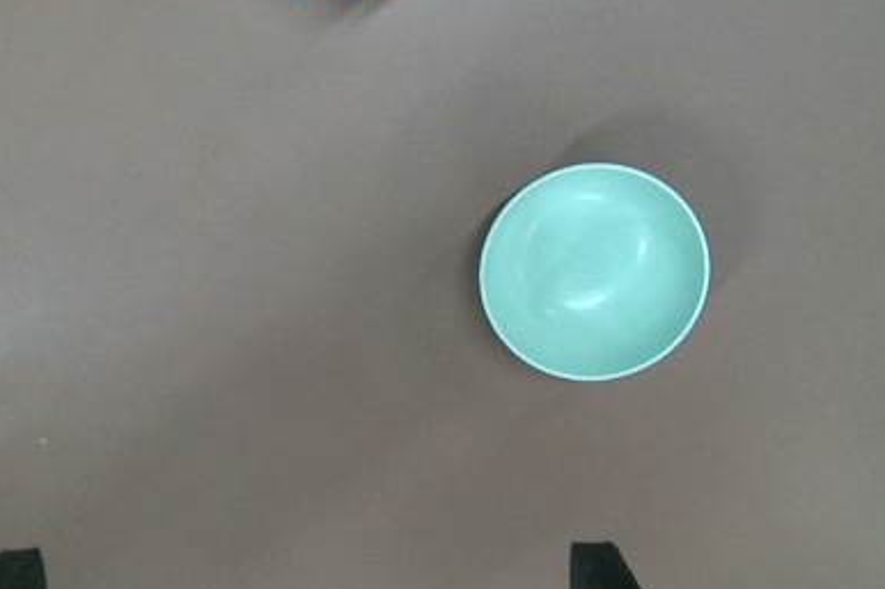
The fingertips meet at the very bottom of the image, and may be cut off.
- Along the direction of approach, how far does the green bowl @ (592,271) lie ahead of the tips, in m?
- Approx. 0.396 metres.
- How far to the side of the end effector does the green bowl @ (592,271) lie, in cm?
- It comes to 15.6 centimetres right.
